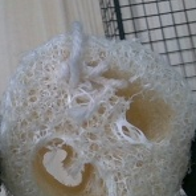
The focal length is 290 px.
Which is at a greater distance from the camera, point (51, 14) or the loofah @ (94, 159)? That would be point (51, 14).
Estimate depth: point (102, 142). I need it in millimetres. The depth is 68 millimetres.
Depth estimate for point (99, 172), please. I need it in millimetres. Around 69 millimetres.
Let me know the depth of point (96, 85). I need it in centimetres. About 6.8 centimetres from the camera.
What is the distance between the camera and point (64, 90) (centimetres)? 6.6 centimetres or so.
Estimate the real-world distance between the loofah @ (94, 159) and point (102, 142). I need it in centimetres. It's about 0.5 centimetres.
